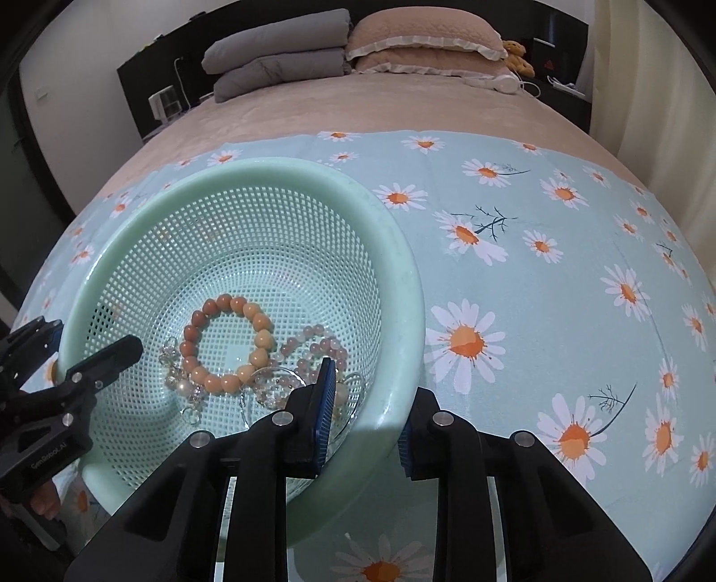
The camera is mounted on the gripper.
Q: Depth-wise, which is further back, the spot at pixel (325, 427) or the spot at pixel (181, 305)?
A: The spot at pixel (181, 305).
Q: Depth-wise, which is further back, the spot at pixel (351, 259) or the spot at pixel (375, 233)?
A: The spot at pixel (351, 259).
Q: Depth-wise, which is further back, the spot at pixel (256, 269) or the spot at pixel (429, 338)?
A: The spot at pixel (256, 269).
